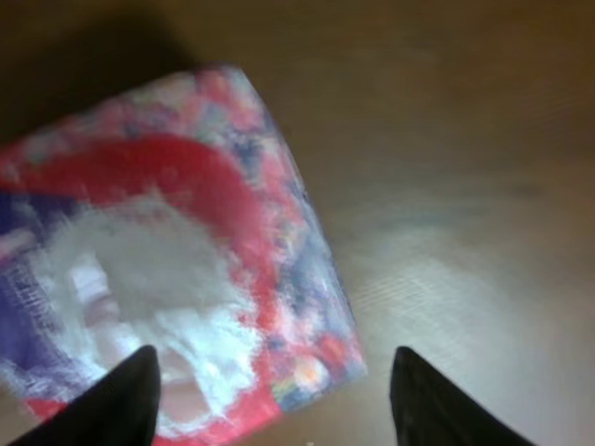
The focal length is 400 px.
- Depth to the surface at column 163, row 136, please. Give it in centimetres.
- Roughly 11.5 centimetres.
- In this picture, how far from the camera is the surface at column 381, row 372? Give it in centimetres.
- Roughly 22.8 centimetres.
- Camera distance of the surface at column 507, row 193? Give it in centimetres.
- Looks like 21.8 centimetres.
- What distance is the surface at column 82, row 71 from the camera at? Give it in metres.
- About 0.156 metres.
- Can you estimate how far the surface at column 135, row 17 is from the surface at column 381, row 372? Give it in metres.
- ~0.212 metres
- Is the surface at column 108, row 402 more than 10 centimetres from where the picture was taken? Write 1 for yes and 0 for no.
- 0
